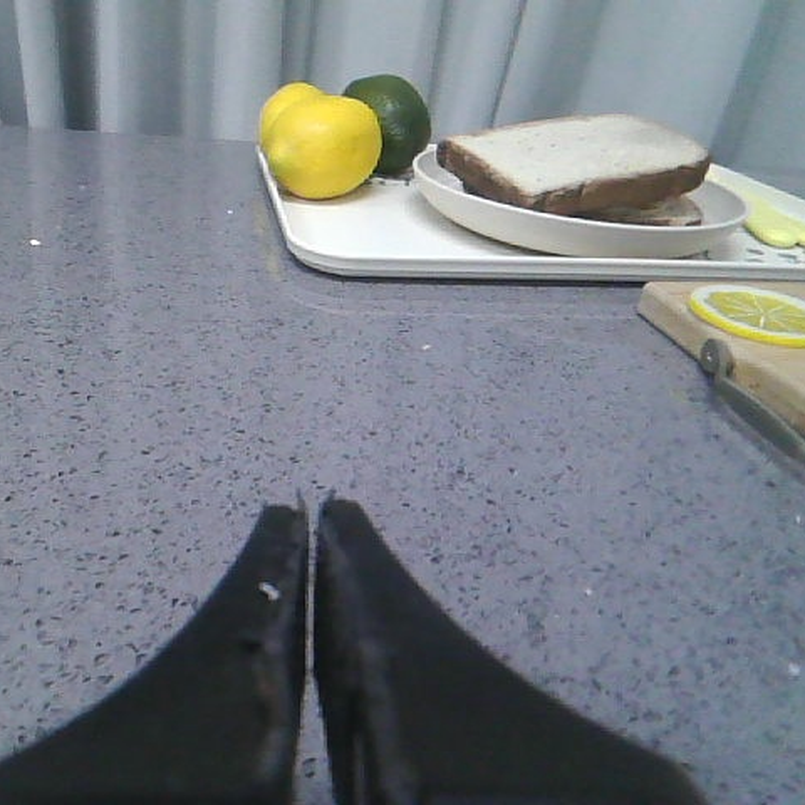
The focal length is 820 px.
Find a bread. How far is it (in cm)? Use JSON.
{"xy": [564, 166], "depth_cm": 46.7}
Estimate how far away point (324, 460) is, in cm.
27.0
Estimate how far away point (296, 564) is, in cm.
10.0
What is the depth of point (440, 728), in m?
0.064
